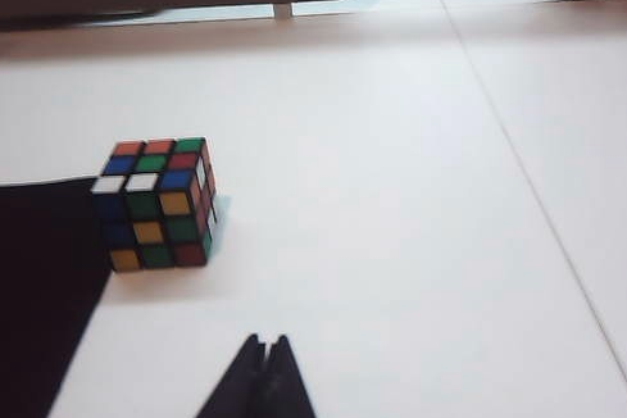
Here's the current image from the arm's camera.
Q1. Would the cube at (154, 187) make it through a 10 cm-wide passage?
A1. yes

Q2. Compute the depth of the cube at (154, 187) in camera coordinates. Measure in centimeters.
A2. About 32.5 cm from the camera.

